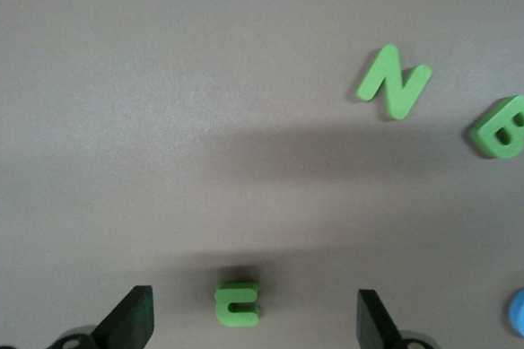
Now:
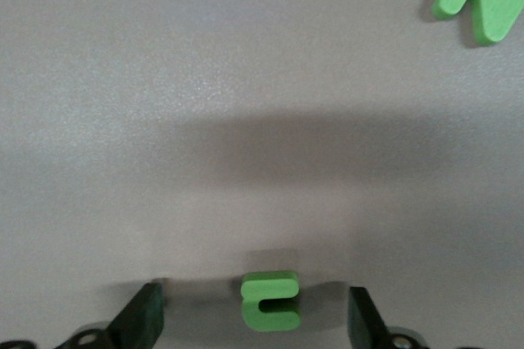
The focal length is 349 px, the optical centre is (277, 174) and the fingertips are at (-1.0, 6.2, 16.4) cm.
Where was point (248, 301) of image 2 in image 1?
[220, 304]
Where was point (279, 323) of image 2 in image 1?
[242, 320]
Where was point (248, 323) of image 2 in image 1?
[220, 319]
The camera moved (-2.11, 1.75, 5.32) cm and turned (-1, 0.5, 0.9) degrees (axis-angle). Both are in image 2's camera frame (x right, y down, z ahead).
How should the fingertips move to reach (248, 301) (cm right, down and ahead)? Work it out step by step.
Match in image 1: (220, 304)
Lens distortion: small
Corrected for the turn = (220, 304) rotated by (1, -0.5, -0.9) degrees = (219, 298)
Disparity in x = 219 - 248 = -29 px
Pixels from centre = 219 - 277 = -58 px
Depth = (focal length * move right - pixels from centre * move ahead) / disparity = (349 * (-2.11) - (-58) * 5.32) / (-29) = (-736.39 - (-308.56)) / (-29) = -427.83 / (-29) = 14.8 cm
Right of the camera = (x - centre x) * depth / focal length = (248 - 277) * 14.8 / 349 = -1.2 cm
Down from the camera = (y - centre y) * depth / focal length = (301 - 174) * 14.8 / 349 = 5.4 cm
Offset = (right, down, depth) - fingertips = (-1.2, 5.4, 14.8) - (-1.0, 6.2, 16.4) = (-0.2, -0.8, -1.6) cm
Would closing now pinch that exact spot? yes
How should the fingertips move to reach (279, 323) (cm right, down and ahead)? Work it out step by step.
Match in image 1: (242, 320)
Lens distortion: small
Corrected for the turn = (242, 320) rotated by (1, -0.5, -0.9) degrees = (241, 314)
Disparity in x = 241 - 279 = -38 px
Pixels from centre = 241 - 277 = -36 px
Depth = (focal length * move right - pixels from centre * move ahead) / disparity = (349 * (-2.11) - (-36) * 5.32) / (-38) = (-736.39 - (-191.52)) / (-38) = -544.87 / (-38) = 14.3 cm
Right of the camera = (x - centre x) * depth / focal length = (279 - 277) * 14.3 / 349 = 0.1 cm
Down from the camera = (y - centre y) * depth / focal length = (323 - 174) * 14.3 / 349 = 6.1 cm
Offset = (right, down, depth) - fingertips = (0.1, 6.1, 14.3) - (-1.0, 6.2, 16.4) = (1.1, -0.1, -2.1) cm
Would closing now pinch that exact spot? yes
